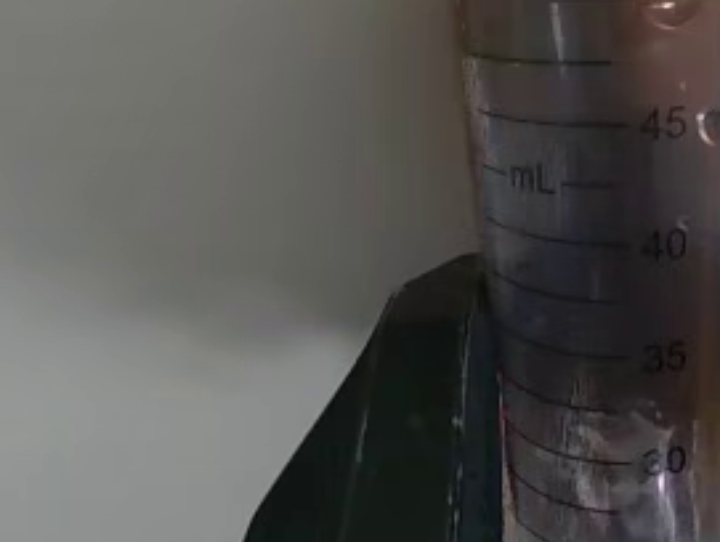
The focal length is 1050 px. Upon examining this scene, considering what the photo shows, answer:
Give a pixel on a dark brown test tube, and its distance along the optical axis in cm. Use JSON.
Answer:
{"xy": [623, 349], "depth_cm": 8.1}

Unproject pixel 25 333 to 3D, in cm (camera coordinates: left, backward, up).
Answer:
(3.1, -10.5, -0.6)

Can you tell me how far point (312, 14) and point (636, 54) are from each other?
0.035 meters

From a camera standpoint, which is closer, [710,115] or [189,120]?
[710,115]

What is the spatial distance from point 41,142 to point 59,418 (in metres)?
0.028

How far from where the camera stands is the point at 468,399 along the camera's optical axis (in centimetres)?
7.5

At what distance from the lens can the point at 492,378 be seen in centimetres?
8.6

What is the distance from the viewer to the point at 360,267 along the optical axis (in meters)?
0.107

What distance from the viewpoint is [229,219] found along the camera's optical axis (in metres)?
0.103

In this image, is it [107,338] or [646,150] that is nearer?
[646,150]

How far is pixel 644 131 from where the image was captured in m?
0.074

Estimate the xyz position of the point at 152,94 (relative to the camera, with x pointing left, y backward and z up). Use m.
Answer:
(0.018, -0.098, 0.016)

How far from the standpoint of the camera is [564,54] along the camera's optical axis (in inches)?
2.90

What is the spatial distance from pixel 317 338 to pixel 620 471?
0.036 m

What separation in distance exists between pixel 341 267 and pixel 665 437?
38mm

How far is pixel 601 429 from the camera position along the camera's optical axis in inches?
3.33

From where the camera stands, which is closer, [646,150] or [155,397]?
[646,150]

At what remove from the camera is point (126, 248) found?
10.3cm
